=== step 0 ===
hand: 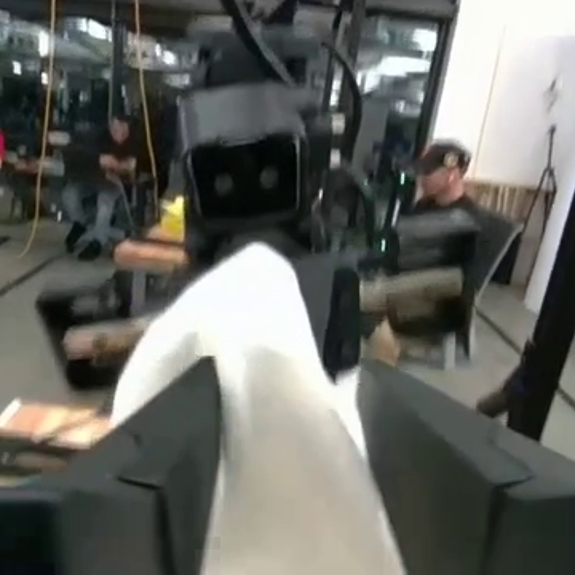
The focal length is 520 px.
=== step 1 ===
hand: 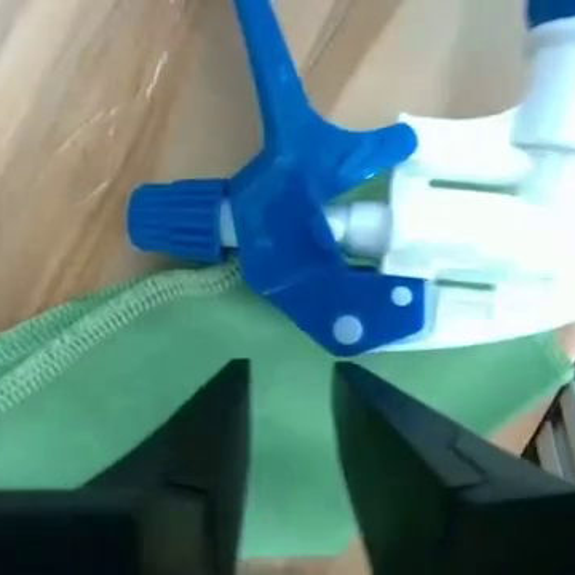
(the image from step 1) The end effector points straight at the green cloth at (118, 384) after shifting 39 millimetres to the left and 4 millimetres down.
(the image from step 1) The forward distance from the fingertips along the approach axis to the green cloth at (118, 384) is 6 millimetres.
